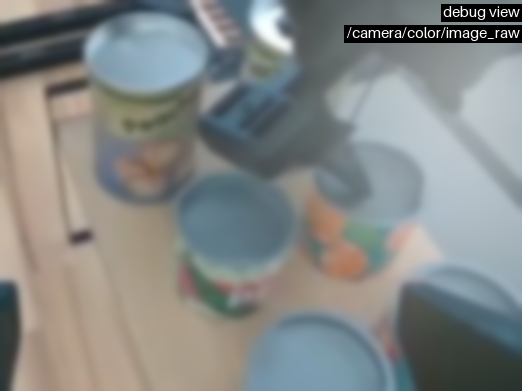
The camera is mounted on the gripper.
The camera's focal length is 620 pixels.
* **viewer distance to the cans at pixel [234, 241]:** 0.32 m
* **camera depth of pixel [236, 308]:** 0.34 m
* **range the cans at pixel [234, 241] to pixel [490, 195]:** 1.64 m
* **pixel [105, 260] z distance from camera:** 0.36 m
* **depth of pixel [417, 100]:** 2.05 m
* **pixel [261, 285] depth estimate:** 0.33 m
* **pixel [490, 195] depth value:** 1.83 m
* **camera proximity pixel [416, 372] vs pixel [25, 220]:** Pixel [416, 372]
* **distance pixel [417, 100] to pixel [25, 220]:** 1.69 m
